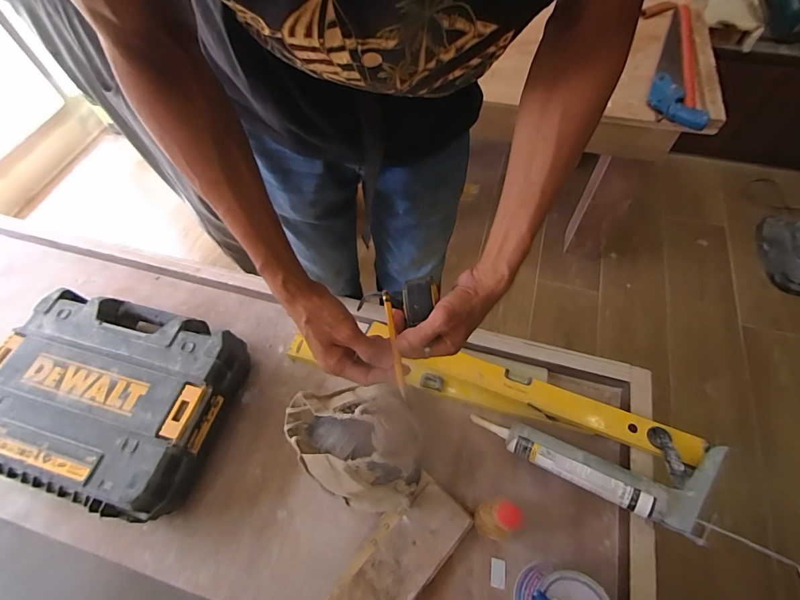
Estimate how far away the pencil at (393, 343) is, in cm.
42.2
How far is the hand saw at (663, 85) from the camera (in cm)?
88.5
